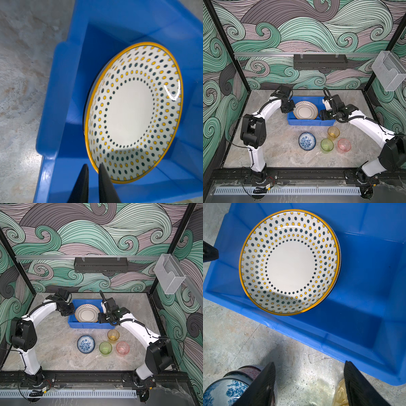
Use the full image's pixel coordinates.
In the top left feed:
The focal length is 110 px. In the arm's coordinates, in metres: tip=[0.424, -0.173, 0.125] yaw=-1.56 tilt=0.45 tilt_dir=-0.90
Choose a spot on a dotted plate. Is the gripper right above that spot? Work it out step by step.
Dotted plate: at (131, 112)
Where the gripper would land: (68, 122)
Gap right in the picture ≈ 0.103 m
Gap up in the picture ≈ 0.015 m
Picture right, in the arm's axes = (cos(yaw), sin(yaw)) = (cos(-1.56), sin(-1.56)) = (0.011, -1.000)
Picture up, in the arm's axes = (-sin(yaw), cos(yaw)) = (1.000, 0.011)
Move = gap right × picture right + gap up × picture up = 0.103 × (0.011, -1.000) + 0.015 × (1.000, 0.011) = (0.016, -0.103) m
New position = tip + move = (0.424, -0.173) + (0.016, -0.103) = (0.440, -0.276) m
Distance to move = √(0.016² + (-0.103)²) = 0.104 m
Lined up (within 0.02 m)? 0.104 ≥ 0.02, so no
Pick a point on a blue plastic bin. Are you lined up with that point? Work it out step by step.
Blue plastic bin: at (56, 105)
Where the gripper would land: (68, 122)
Gap right in the picture ≈ -0.024 m
Gap up in the picture ≈ 0.049 m
Picture right, in the arm's axes = (cos(yaw), sin(yaw)) = (cos(-1.56), sin(-1.56)) = (0.011, -1.000)
Picture up, in the arm's axes = (-sin(yaw), cos(yaw)) = (1.000, 0.011)
Move = gap right × picture right + gap up × picture up = -0.024 × (0.011, -1.000) + 0.049 × (1.000, 0.011) = (0.049, 0.025) m
New position = tip + move = (0.424, -0.173) + (0.049, 0.025) = (0.473, -0.148) m
Distance to move = √(0.049² + 0.025²) = 0.055 m
Lined up (within 0.02 m)? 0.055 ≥ 0.02, so no
